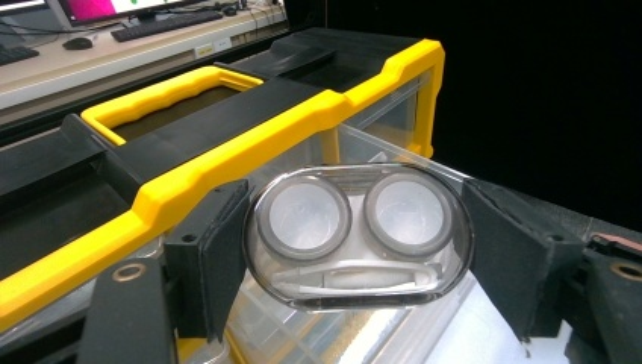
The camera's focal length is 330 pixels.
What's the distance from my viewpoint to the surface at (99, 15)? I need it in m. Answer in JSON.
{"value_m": 1.268}

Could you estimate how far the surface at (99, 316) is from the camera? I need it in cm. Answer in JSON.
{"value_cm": 5.5}

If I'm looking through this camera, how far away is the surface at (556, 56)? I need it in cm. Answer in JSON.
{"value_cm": 85.5}

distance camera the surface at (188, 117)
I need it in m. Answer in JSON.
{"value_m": 0.202}

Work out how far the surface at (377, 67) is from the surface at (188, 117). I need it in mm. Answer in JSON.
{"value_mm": 144}

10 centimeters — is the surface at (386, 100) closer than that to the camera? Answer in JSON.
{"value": false}

